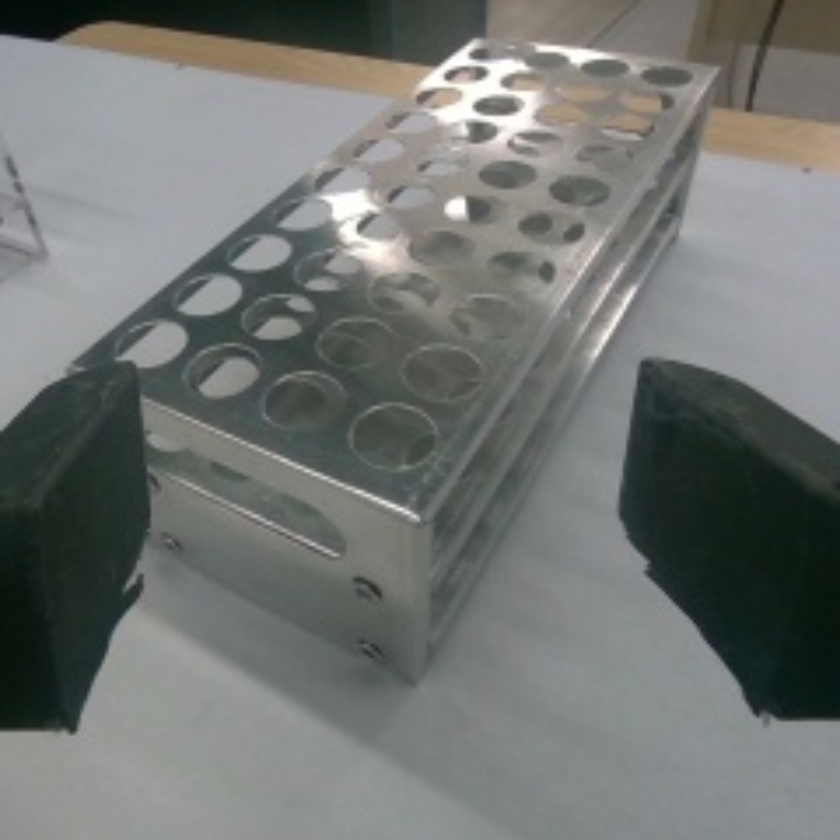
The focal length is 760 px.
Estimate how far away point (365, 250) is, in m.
0.217
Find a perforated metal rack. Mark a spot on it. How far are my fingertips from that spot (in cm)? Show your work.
Where the fingertips would meet: at (391, 464), depth ~ 11.2 cm
Perforated metal rack: at (414, 334), depth ~ 18.8 cm
Ahead = object depth - fingertip depth = 18.8 - 11.2 = 7.6 cm
Right of the fingertips ~ 1.2 cm
Down from the fingertips ~ -2.8 cm
Total distance = sqrt(ahead**2 + right**2 + down**2) = sqrt(7.6**2 + 1.2**2 + (-2.8)**2) = 8.2 cm
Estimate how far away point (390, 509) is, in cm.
15.5
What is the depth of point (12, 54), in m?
0.587
